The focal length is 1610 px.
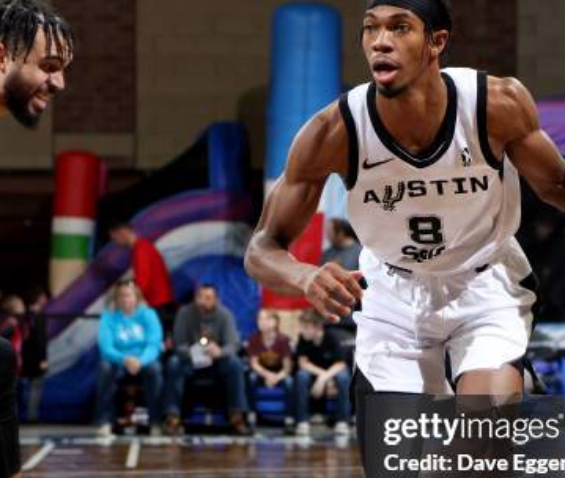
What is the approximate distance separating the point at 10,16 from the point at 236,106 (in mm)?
12796

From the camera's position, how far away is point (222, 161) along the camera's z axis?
49.0 feet

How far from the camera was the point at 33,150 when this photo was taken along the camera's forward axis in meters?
16.7

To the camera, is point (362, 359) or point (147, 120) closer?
point (362, 359)

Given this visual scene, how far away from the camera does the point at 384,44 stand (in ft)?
13.7

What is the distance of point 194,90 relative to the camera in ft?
55.5

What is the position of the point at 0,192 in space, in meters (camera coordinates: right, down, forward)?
(-2.86, -0.47, 16.43)

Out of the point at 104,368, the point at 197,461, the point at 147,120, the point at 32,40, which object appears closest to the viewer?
the point at 32,40

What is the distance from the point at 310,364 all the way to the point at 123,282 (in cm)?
159

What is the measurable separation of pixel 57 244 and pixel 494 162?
37.1ft

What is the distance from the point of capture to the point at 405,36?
4194 millimetres

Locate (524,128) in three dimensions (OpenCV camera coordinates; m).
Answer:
(0.65, -0.30, 4.33)

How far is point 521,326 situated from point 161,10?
12.9m

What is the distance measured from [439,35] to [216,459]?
668 centimetres

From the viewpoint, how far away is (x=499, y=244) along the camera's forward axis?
177 inches

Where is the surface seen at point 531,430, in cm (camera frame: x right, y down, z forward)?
(75, 58, 485)

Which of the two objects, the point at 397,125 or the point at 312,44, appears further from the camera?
the point at 312,44

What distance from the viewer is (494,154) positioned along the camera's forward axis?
4.33 m

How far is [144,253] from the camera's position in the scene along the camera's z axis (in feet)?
46.6

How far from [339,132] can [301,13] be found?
999 centimetres

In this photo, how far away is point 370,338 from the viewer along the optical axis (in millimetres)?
4446

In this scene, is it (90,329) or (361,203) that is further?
(90,329)

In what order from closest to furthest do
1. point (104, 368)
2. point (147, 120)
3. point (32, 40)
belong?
point (32, 40)
point (104, 368)
point (147, 120)
